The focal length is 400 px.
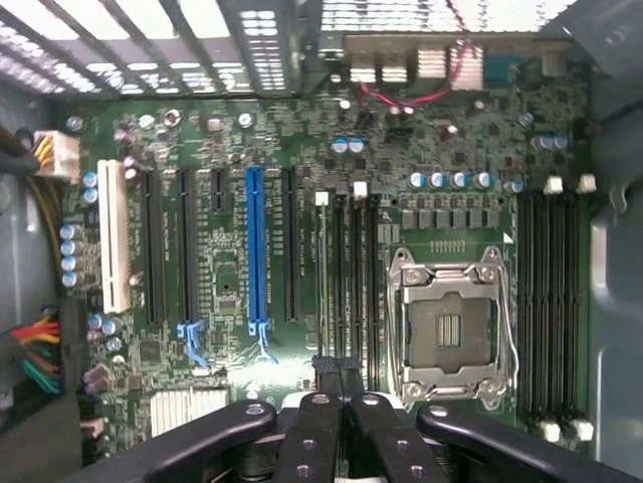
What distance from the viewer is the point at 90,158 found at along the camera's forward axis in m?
0.232

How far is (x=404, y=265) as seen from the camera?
0.240 m

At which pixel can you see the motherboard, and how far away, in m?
[232, 131], 0.235 m

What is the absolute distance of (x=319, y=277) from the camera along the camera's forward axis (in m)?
0.239

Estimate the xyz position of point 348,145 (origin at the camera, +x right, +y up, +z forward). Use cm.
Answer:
(1.6, 5.9, 23.1)

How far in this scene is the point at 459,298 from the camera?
0.240m

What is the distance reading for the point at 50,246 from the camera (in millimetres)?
229

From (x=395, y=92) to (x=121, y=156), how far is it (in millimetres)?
167

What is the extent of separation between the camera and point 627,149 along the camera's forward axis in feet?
0.709

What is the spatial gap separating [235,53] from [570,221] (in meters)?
0.214

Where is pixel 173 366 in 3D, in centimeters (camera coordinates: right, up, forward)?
(-8.9, -7.3, 23.9)

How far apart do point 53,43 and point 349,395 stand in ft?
0.603

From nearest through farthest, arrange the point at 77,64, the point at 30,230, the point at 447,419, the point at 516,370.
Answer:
1. the point at 447,419
2. the point at 77,64
3. the point at 30,230
4. the point at 516,370

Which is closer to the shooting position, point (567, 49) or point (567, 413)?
point (567, 49)

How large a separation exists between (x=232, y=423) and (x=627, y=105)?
0.825 feet

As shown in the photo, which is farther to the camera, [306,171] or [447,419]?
[306,171]

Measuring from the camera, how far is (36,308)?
8.56 inches

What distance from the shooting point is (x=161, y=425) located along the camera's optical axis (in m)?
0.232
